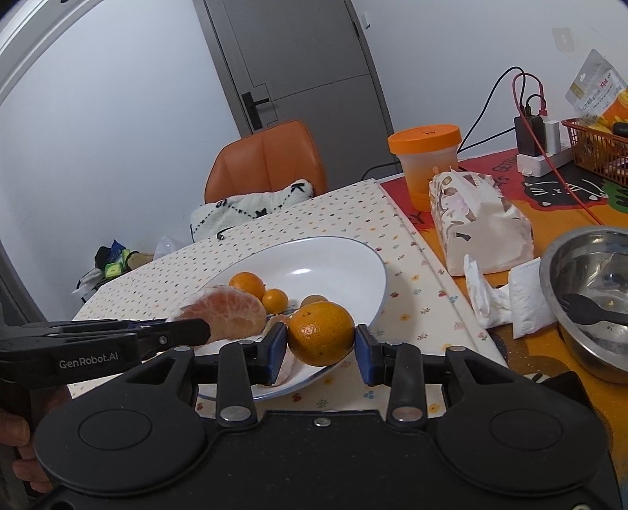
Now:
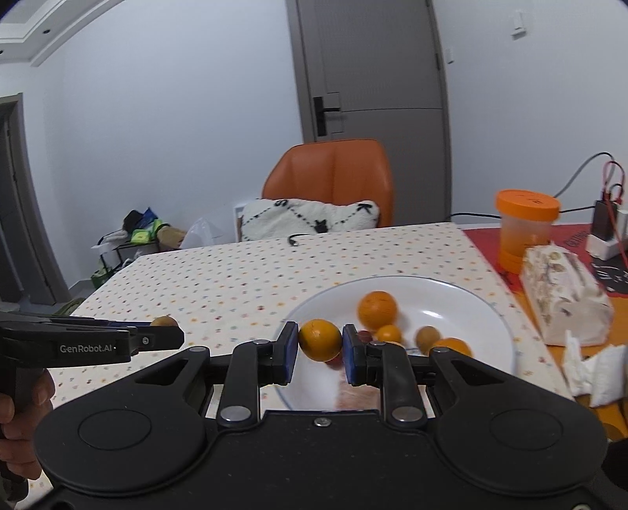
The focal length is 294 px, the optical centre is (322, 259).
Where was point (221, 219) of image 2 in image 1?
[182, 233]
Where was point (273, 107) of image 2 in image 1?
[206, 113]
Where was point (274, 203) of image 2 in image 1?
[215, 205]
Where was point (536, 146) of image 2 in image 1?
[462, 85]
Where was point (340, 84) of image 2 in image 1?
[264, 75]
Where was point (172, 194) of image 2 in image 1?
[133, 221]
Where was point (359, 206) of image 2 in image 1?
[293, 187]
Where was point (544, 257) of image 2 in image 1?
[439, 185]
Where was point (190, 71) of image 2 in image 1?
[122, 100]
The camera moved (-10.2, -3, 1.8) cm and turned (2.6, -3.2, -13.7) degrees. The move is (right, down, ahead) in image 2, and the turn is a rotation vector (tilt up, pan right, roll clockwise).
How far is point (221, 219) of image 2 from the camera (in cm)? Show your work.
Match in image 1: (182, 233)
Lens distortion: too large to triangulate
Depth by eye ≈ 184.5 cm
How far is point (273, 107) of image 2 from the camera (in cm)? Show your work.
Match in image 1: (206, 113)
Lens distortion: too large to triangulate
Depth by eye ≈ 154.8 cm
